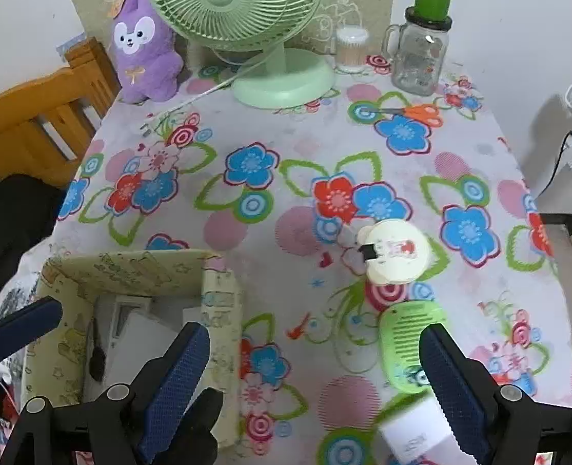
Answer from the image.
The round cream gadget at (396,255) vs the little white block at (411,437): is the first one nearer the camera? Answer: no
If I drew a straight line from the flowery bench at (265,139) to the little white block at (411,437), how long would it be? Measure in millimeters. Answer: 394 mm
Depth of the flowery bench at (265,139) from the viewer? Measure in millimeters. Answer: 427 mm
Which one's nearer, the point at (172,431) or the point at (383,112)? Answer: the point at (172,431)
